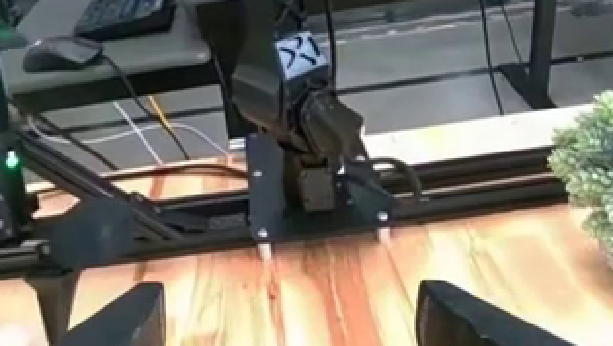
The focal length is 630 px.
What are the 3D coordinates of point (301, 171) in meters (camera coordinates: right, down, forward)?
(-0.006, -0.001, 0.558)

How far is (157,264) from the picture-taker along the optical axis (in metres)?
0.56

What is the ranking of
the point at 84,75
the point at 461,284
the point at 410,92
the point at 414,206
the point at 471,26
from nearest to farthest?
the point at 461,284
the point at 414,206
the point at 84,75
the point at 410,92
the point at 471,26

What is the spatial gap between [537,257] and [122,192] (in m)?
0.35

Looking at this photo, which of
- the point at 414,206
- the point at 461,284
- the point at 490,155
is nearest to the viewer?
the point at 461,284

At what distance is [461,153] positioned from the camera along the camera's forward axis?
688 mm

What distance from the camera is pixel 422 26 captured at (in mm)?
3608

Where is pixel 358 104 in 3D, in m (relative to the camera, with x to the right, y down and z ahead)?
(0.217, -0.294, 2.799)

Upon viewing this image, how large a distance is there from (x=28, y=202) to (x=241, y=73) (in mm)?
221

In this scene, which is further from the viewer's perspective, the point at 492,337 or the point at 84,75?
the point at 84,75

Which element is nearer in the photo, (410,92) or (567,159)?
(567,159)

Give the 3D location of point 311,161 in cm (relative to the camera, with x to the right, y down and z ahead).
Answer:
(0.3, -1.0, 55.7)

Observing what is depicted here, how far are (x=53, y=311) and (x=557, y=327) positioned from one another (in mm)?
344

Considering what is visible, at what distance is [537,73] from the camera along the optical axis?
2.67 meters

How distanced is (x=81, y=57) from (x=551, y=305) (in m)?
0.66

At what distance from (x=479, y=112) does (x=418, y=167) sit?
208.5 cm

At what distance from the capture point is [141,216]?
55.0 centimetres

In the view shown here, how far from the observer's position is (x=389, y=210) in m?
0.57

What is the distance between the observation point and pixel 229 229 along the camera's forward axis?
57.1cm

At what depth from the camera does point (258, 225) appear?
56.1cm

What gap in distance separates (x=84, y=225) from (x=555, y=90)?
2.69 metres

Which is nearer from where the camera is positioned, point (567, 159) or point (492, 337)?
point (492, 337)

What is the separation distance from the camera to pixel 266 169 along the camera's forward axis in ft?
2.08
